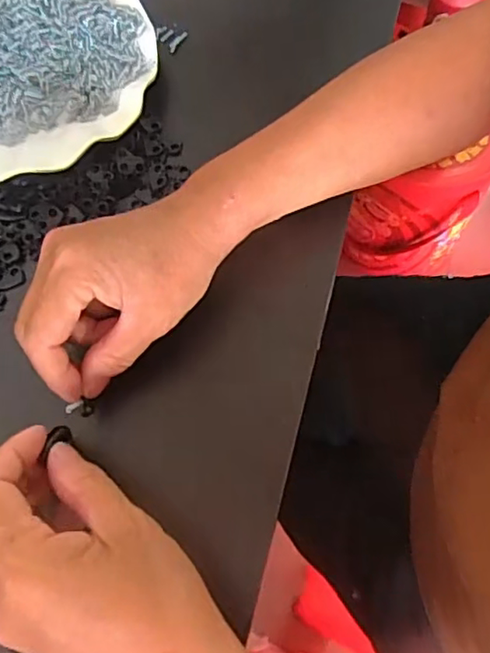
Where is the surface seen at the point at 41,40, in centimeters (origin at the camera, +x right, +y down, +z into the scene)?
(-14.4, -20.4, 40.2)

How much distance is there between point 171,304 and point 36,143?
0.175 metres

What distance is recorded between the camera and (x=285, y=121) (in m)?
0.336

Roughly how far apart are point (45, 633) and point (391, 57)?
334 millimetres

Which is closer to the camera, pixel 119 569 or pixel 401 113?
pixel 119 569

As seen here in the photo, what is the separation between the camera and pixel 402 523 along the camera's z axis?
0.462 metres

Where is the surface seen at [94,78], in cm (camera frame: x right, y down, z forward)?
(-10.4, -17.3, 39.5)

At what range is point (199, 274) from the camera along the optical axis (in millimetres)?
308

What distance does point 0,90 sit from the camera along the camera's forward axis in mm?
402

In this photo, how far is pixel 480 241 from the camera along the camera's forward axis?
121.8cm

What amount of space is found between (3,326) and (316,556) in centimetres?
33.8

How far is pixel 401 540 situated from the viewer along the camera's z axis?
0.454m

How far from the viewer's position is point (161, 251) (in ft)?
0.970

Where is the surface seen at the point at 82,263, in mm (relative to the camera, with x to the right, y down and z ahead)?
(-76, -32, 279)

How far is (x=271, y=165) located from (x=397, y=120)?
82 millimetres

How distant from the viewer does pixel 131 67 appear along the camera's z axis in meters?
0.391

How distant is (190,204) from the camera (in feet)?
1.013

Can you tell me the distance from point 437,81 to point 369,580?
360mm

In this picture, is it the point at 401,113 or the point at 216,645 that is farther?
the point at 401,113

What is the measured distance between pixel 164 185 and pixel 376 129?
0.138m
